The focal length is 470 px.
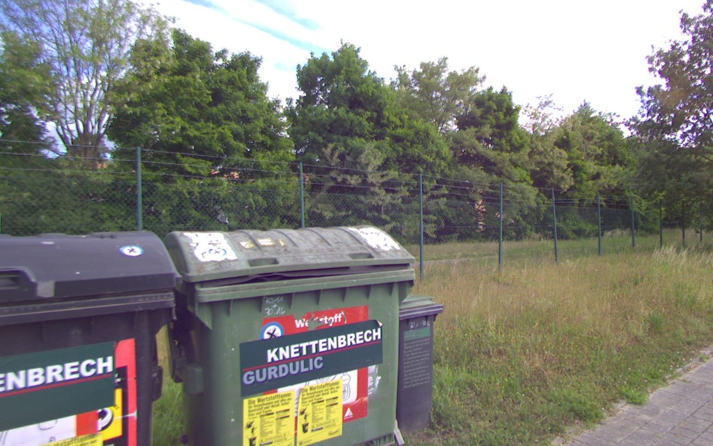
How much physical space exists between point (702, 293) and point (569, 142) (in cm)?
3268

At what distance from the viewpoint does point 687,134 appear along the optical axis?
61.3 ft

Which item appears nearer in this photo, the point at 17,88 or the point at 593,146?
the point at 17,88

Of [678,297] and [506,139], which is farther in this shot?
[506,139]

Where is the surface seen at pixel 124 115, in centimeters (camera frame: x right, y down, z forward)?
(-957, -430, 1991)

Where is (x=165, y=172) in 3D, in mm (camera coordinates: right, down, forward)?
(-7450, -1912, 18836)

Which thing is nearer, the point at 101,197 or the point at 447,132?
the point at 101,197

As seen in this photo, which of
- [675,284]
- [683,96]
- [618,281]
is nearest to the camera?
[675,284]

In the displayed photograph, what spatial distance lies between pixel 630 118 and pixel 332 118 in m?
15.0

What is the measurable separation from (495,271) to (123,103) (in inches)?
669

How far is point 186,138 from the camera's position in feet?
63.1

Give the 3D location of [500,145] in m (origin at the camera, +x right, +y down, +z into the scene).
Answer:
(9.44, -4.87, 30.50)

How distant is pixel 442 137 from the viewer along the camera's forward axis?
28112mm

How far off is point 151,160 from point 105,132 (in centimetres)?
268

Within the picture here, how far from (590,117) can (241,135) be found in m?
36.5

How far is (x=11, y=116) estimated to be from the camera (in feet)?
60.7

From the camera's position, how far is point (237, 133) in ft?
66.5

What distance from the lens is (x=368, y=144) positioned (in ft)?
75.0

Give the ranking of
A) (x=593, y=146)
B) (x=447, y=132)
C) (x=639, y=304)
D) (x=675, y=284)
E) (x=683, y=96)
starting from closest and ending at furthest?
(x=639, y=304)
(x=675, y=284)
(x=683, y=96)
(x=447, y=132)
(x=593, y=146)

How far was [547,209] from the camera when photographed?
37.0 meters

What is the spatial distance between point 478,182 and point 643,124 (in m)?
14.2

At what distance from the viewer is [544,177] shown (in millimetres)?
37030

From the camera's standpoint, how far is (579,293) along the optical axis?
310 inches
